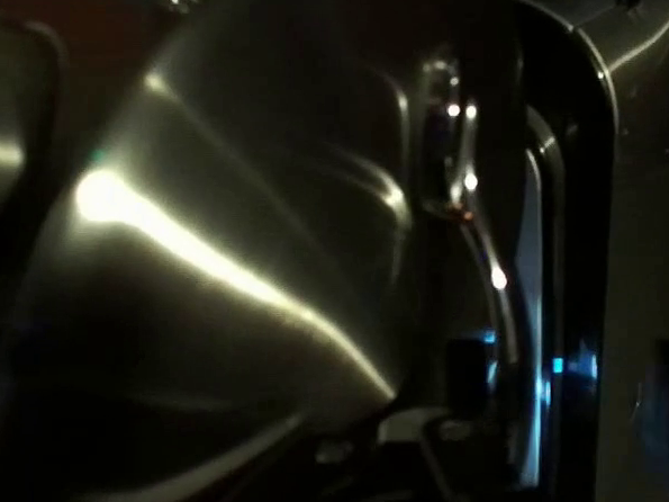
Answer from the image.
What distance separates the spot at pixel x=597, y=421 from the camera? 30.9 cm
Depth estimate for the spot at pixel x=622, y=66, please. 27.6 cm
How far does the camera sit from the spot at pixel x=606, y=490? 34.2 cm
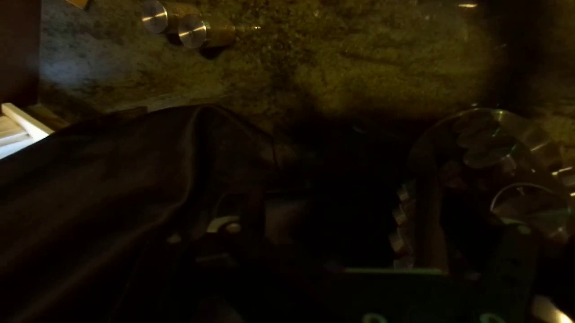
What distance separates the spot at pixel x=422, y=61 from the camera? 43.4 cm
Depth estimate for the spot at pixel x=190, y=73, please. 56.8 cm
How far does the camera sit from the spot at pixel x=269, y=95? 52.4 cm
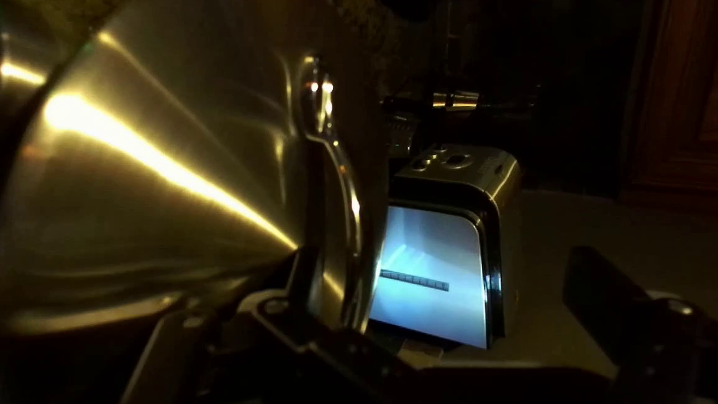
What distance separates the spot at pixel x=240, y=260 from the camera? 13.6 cm
Depth estimate for the spot at pixel x=95, y=10, please. 41.9 cm
How far does the camera sit from the spot at pixel x=320, y=355? 8.9 cm
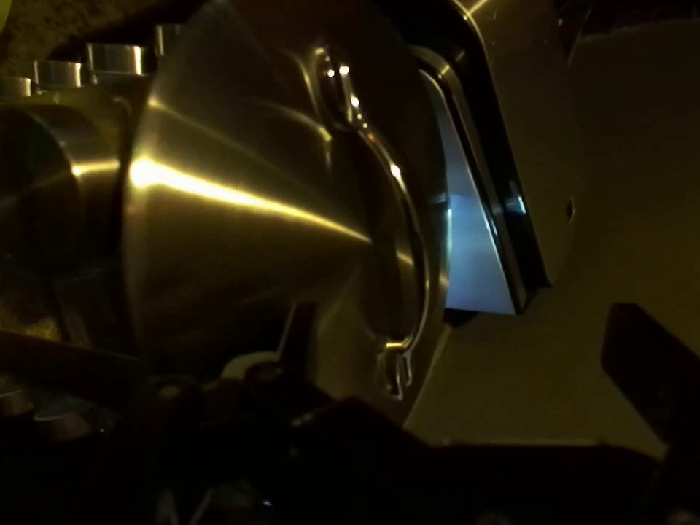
What distance separates the spot at pixel x=679, y=65 from the camera? 60.4 cm
Depth estimate for the spot at pixel x=618, y=126, please. 54.1 cm
How far does the camera sit from the spot at pixel x=541, y=355? 35.0 cm
